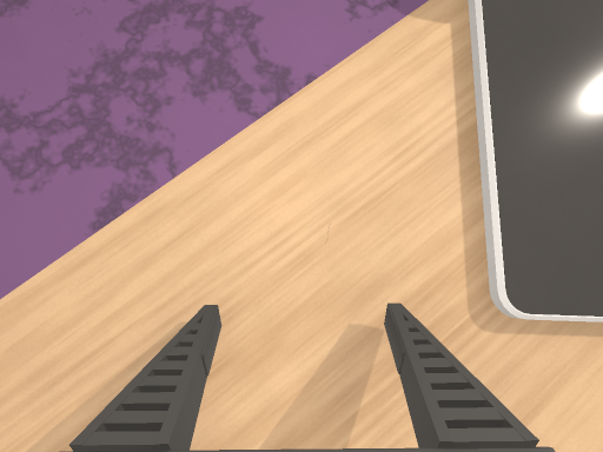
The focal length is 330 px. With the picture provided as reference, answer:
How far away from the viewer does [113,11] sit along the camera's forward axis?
0.146 metres

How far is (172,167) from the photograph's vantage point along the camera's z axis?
13.3 centimetres

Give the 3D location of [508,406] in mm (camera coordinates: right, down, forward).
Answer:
(74, 64, 119)

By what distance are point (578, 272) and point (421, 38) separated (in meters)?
0.114

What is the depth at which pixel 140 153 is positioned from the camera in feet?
0.438

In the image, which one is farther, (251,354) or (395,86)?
(395,86)

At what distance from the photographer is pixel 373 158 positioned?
0.135 metres

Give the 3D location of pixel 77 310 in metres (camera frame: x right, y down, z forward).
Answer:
(-0.081, 0.031, 0.121)

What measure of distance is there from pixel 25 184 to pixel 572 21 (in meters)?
0.234

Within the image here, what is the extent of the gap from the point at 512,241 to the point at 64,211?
169 millimetres

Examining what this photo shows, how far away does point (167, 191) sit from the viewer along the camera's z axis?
0.130 m

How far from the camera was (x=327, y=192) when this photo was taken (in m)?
0.132

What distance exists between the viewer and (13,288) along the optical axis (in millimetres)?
122

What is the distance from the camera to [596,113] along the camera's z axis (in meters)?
0.133

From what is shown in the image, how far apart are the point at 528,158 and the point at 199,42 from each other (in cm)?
14.2

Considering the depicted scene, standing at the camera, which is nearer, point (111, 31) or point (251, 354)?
point (251, 354)
